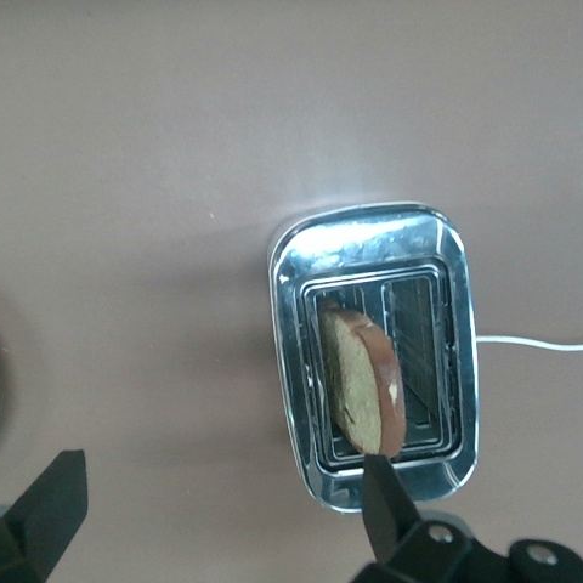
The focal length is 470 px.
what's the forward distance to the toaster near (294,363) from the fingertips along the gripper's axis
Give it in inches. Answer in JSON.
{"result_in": 8.1}

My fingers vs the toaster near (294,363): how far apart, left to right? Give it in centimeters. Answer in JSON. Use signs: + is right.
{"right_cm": 4.0}

